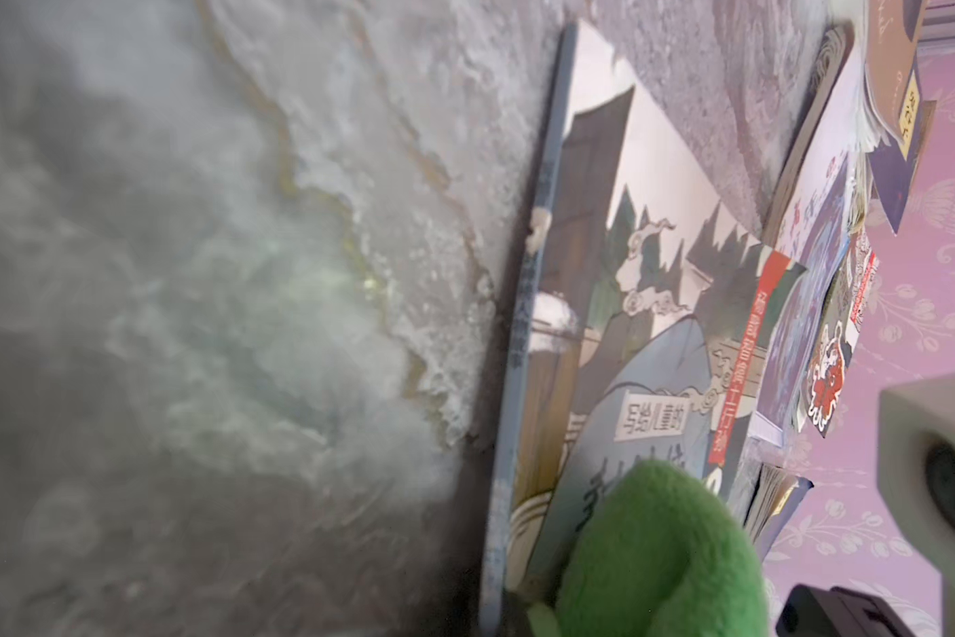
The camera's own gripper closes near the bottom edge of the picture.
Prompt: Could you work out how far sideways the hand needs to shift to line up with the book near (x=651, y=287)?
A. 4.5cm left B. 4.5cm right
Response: B. 4.5cm right

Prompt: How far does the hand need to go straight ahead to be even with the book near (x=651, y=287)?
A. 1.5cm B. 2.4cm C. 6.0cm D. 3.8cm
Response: C. 6.0cm

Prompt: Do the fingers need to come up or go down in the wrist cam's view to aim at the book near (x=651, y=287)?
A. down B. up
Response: B. up

